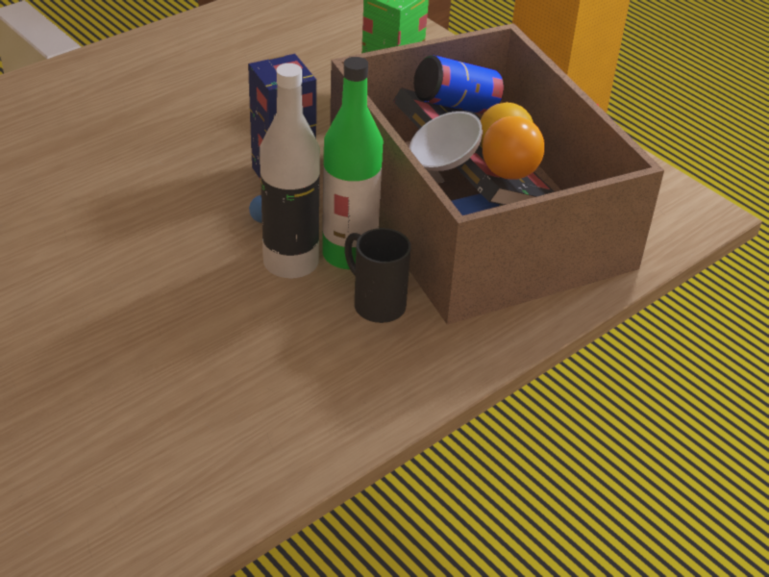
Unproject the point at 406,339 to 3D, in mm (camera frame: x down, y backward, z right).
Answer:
(66, -1506, 28)

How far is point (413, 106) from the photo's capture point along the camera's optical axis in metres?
1.662

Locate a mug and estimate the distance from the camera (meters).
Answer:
(380, 278), 1.475 meters

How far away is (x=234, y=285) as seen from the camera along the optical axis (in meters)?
1.568

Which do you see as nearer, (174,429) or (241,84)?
(174,429)

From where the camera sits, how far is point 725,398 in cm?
271.4

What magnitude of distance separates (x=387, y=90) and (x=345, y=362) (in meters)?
0.478

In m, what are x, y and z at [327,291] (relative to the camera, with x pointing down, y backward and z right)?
(0.004, -1.567, -0.076)

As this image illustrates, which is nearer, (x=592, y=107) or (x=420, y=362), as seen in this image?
(x=420, y=362)

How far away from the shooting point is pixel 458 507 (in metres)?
2.448

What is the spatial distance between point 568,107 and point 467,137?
17.7cm

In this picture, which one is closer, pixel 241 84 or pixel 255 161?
pixel 255 161

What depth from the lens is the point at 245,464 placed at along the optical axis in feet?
4.408

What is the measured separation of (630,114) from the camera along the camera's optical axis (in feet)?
11.745

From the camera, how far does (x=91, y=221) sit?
5.424 feet

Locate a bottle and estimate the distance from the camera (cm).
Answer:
(289, 184), 147.8 cm

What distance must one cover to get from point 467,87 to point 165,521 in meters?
0.756

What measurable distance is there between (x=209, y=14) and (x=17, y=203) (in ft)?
1.959

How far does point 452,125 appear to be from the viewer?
1.612 m
